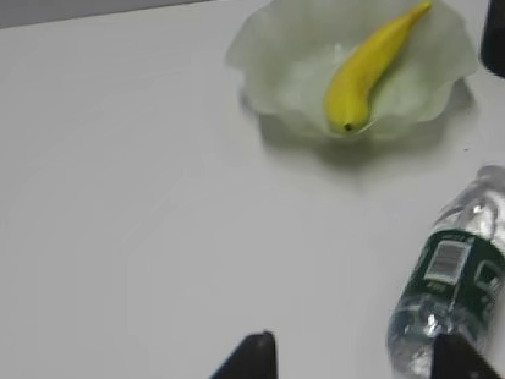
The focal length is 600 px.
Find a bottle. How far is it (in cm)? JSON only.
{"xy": [467, 256], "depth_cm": 36.5}
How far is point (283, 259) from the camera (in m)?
0.44
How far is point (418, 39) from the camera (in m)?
0.57
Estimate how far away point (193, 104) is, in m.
0.56
